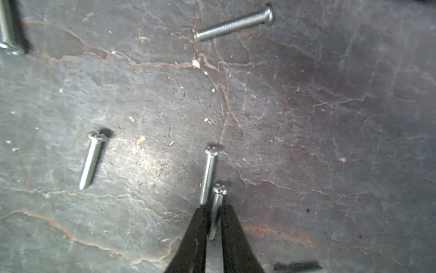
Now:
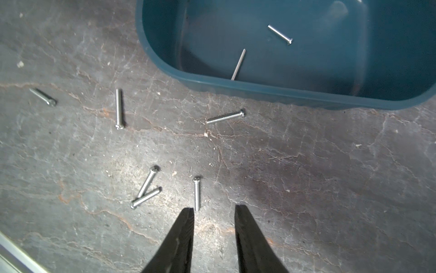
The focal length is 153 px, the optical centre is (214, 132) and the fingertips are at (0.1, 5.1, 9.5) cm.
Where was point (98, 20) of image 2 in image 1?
out of view
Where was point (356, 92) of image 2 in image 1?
out of view
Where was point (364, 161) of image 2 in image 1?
out of view
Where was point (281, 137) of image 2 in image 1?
[337, 65]
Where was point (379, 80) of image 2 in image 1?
out of view
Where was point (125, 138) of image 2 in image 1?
[33, 76]
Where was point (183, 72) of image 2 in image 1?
out of view
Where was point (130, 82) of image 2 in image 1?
out of view
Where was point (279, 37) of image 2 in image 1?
out of view
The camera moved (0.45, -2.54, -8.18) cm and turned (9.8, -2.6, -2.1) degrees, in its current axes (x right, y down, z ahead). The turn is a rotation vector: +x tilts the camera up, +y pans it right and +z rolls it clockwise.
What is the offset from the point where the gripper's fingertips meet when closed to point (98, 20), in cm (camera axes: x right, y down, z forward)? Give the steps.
Same point in image 1: out of view, so can't triangulate
Depth ≈ 18.9 cm
Right of the camera ≈ -14.4 cm
Down from the camera ≈ -12.9 cm
Offset = (right, down, depth) - fingertips = (-14.4, -12.9, 18.9) - (0.1, 5.1, 9.5) = (-14.5, -18.0, 9.4) cm
Would the fingertips close on that exact spot? no
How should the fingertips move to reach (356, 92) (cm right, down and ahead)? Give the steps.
Same point in image 1: out of view, so can't triangulate
Depth ≈ 17.4 cm
Right of the camera ≈ 16.2 cm
Down from the camera ≈ -4.2 cm
Offset = (right, down, depth) - fingertips = (16.2, -4.2, 17.4) - (0.1, 5.1, 9.5) = (16.1, -9.3, 7.9) cm
Would the fingertips close on that exact spot? no
